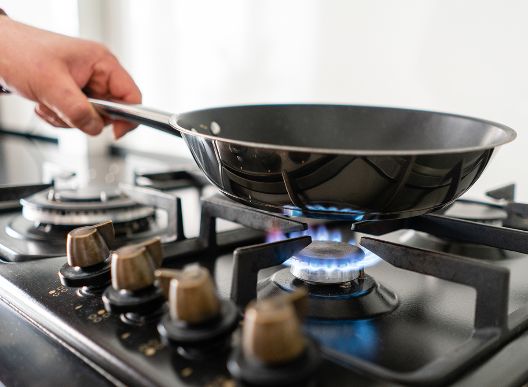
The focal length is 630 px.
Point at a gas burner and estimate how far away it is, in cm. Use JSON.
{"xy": [332, 283], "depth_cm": 46.1}
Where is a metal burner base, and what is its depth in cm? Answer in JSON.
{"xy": [335, 296], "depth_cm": 44.9}
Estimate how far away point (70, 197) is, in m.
0.651
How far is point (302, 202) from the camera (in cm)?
41.2
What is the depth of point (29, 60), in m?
0.614
